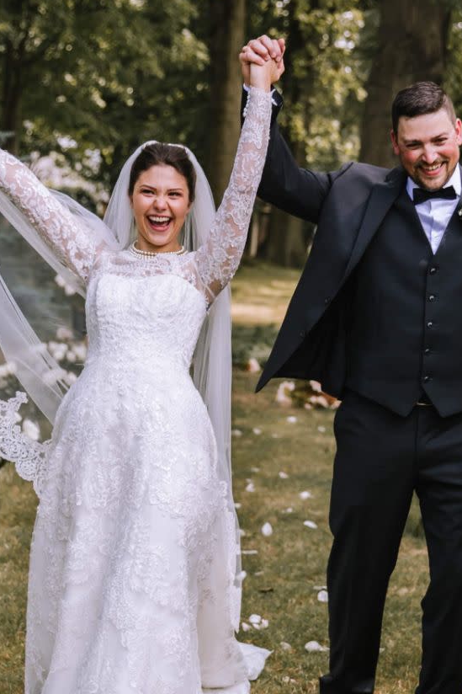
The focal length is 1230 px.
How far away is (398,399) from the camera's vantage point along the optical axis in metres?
4.39

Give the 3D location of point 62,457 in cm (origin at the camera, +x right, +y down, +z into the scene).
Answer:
(-66, 43, 487)

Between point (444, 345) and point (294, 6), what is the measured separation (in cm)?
2256

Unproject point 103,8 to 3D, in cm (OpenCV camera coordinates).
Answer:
(-234, -619, 2225)

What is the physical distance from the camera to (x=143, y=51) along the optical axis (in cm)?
2214

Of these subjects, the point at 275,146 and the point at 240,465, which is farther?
the point at 240,465

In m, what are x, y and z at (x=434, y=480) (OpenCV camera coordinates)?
(0.74, 0.48, 4.47)

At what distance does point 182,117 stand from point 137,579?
2500 centimetres

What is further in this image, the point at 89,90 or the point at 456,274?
the point at 89,90

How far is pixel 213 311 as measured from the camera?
523 cm

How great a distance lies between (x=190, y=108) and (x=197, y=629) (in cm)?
2517

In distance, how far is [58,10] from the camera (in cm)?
2127

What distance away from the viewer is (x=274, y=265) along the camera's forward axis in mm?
31679

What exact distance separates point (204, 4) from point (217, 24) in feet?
24.3

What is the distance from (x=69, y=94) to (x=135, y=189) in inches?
803

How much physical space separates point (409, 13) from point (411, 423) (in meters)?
10.0

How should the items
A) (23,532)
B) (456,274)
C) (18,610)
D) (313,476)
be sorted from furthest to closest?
(313,476) > (23,532) > (18,610) > (456,274)

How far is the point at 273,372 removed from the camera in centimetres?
447

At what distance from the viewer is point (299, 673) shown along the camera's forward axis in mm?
5654

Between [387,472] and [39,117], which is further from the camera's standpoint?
[39,117]

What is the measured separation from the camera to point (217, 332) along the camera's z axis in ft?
17.3

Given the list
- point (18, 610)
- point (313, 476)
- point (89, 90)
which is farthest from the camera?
point (89, 90)

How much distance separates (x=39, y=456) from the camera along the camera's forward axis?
17.4 ft
